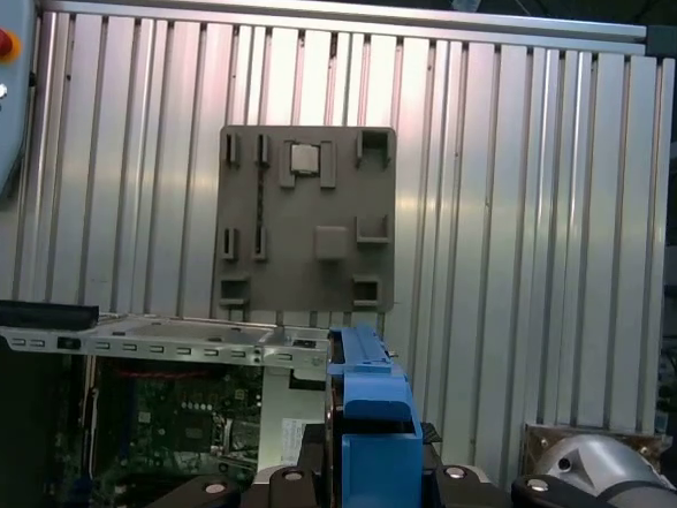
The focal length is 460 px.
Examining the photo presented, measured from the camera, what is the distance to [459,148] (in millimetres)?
556

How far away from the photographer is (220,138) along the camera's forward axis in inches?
21.67

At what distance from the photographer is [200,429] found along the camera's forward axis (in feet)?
1.681

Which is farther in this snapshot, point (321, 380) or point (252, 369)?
point (252, 369)

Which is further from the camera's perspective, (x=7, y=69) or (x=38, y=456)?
(x=7, y=69)

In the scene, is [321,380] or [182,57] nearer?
[321,380]

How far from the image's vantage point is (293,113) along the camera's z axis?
0.554 metres

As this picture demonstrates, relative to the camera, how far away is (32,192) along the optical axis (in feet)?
1.789

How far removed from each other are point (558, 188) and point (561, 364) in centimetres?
21.2

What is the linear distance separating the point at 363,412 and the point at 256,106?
49.9 cm

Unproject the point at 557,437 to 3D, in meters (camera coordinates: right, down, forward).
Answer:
(0.256, 0.214, 0.522)

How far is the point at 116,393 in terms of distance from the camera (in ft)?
1.580

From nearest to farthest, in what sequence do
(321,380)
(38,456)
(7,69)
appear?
(321,380) → (38,456) → (7,69)

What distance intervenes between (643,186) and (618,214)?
0.152 ft

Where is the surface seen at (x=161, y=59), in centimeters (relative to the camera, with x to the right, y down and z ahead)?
(-21.5, -23.6, 55.7)

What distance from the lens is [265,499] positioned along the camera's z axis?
104 mm

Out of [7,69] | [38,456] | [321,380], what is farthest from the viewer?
[7,69]

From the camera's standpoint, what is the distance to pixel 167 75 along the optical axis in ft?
1.832

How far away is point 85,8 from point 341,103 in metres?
0.333

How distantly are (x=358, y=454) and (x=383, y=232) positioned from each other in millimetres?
406

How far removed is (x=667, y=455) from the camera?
4.411 ft

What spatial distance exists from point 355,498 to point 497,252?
47.6cm

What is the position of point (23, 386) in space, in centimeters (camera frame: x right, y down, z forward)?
(-30.9, 13.0, 43.8)
